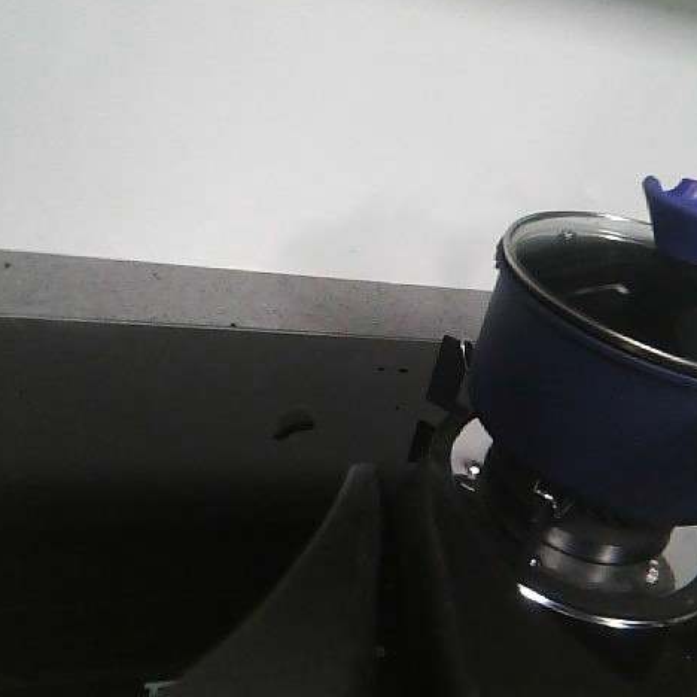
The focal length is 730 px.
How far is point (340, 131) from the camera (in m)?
0.56
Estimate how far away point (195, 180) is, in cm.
54.8
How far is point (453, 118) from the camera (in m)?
0.57
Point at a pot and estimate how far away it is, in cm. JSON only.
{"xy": [650, 365], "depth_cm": 29.1}
